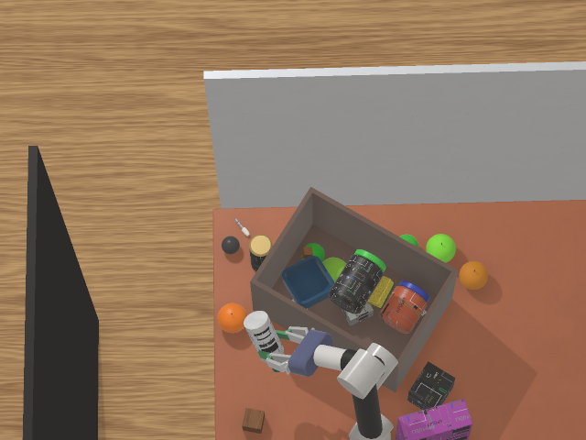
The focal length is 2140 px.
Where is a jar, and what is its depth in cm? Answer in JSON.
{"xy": [357, 281], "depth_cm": 472.1}
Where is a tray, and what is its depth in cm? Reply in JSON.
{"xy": [308, 281], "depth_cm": 488.2}
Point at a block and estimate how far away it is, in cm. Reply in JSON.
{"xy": [253, 421], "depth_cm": 480.8}
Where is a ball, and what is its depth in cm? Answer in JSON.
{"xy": [230, 245], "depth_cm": 494.4}
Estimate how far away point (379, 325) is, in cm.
491.8
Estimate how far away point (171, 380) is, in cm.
585.3
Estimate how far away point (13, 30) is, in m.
6.197
